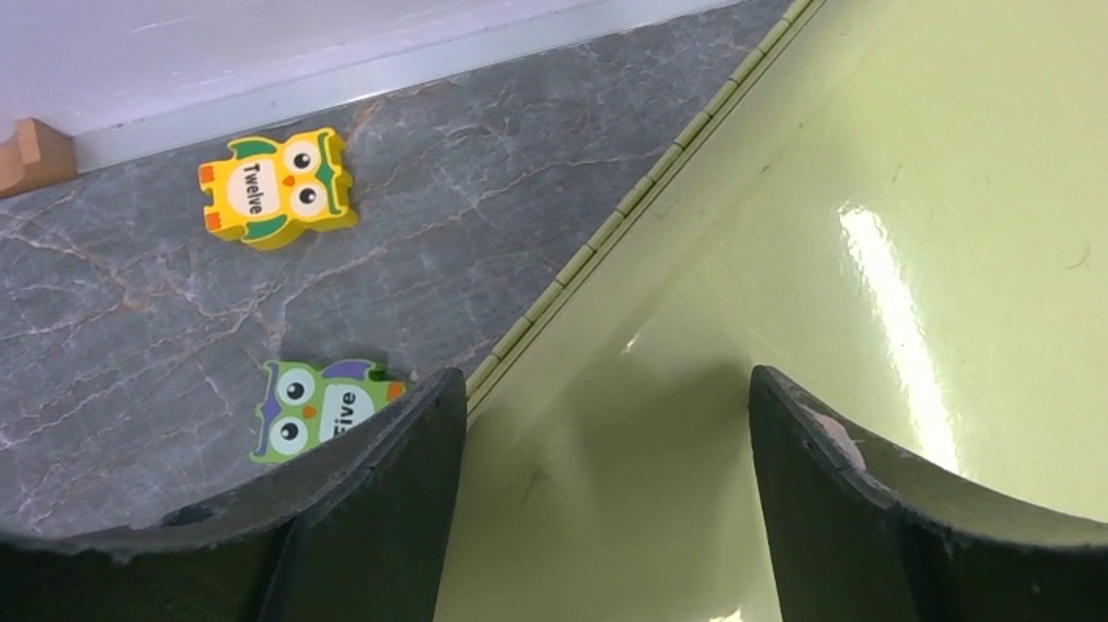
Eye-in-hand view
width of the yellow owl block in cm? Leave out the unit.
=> 7
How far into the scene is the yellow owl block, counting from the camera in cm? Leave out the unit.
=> 34
